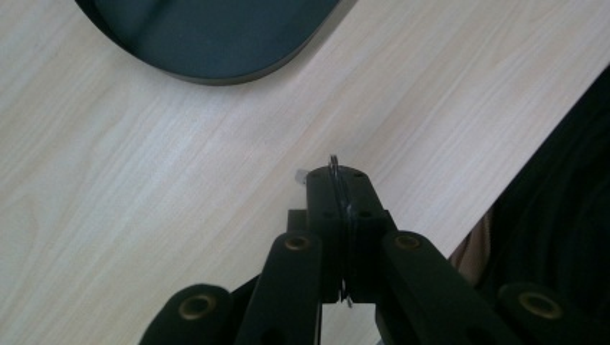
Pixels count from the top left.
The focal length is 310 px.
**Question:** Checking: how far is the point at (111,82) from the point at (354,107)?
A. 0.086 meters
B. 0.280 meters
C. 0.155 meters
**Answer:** C

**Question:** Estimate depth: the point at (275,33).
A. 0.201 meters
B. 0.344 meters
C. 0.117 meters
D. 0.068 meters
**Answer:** A

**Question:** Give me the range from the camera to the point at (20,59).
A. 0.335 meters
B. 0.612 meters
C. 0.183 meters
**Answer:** C

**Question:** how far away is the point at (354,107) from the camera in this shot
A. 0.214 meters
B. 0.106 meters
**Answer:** A

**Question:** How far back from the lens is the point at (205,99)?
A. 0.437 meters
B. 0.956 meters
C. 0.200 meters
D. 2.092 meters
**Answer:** C

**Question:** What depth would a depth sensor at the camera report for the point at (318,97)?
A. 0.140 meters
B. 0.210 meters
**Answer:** B

